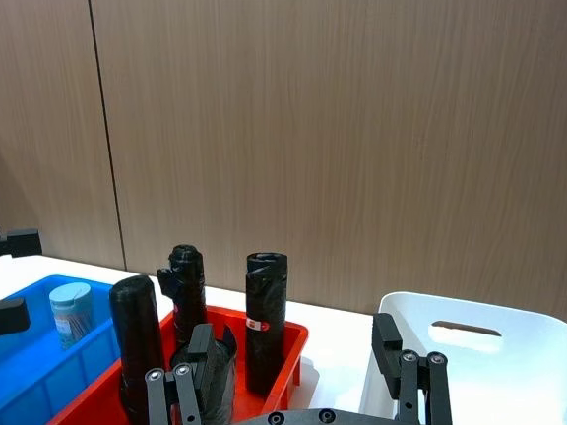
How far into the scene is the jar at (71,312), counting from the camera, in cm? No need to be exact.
49 cm
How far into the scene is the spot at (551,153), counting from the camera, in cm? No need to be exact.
47 cm
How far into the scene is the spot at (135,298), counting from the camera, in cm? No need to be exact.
35 cm
